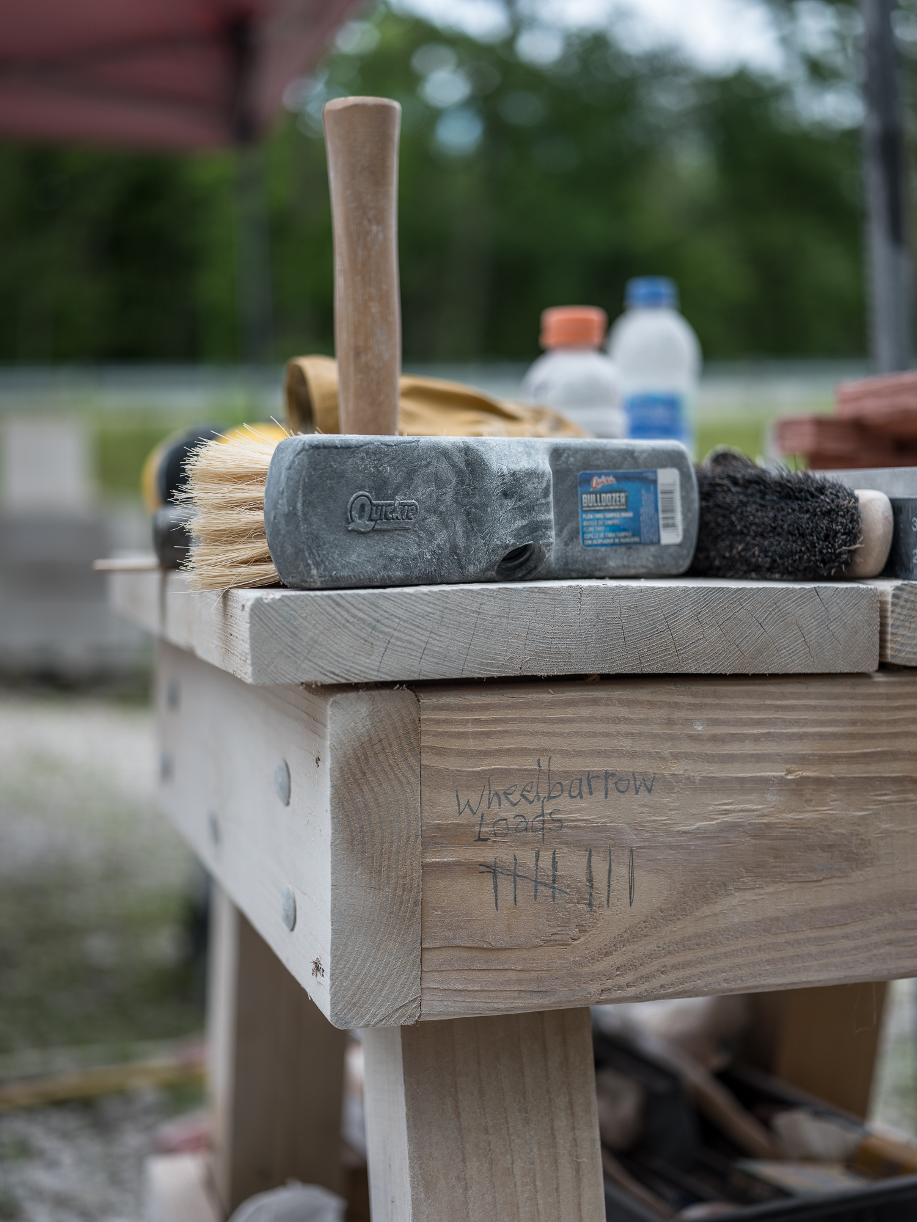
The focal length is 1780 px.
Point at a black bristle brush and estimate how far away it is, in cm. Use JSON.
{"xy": [786, 523], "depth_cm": 75.2}
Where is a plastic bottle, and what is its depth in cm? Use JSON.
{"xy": [655, 362], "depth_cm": 112.7}
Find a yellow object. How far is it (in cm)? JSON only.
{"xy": [417, 406], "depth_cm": 91.0}
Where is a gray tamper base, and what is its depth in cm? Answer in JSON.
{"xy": [477, 511], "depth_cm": 70.4}
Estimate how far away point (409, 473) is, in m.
0.690
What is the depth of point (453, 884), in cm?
68.2
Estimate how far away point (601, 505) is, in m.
0.742
